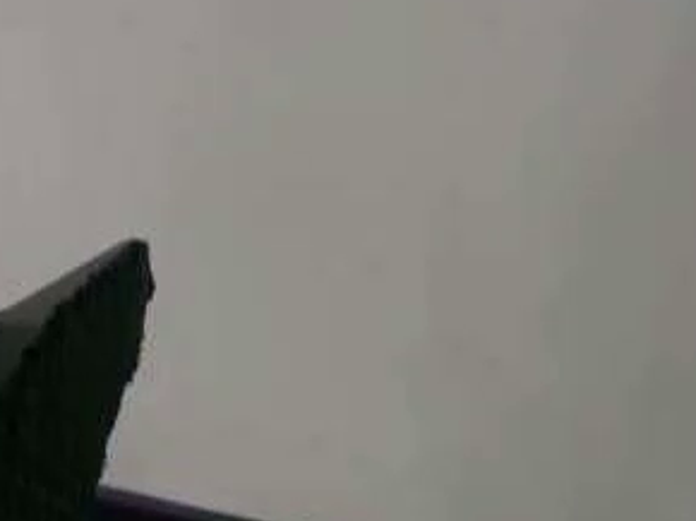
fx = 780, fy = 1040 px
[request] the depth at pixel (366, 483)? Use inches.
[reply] 20.8 in.
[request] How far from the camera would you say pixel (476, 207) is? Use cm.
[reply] 45.3 cm.
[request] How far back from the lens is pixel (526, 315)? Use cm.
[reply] 46.1 cm.
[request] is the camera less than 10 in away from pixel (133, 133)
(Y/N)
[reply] N.
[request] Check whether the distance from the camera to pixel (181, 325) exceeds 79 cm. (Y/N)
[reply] N.
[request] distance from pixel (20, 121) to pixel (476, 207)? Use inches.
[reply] 12.1 in.
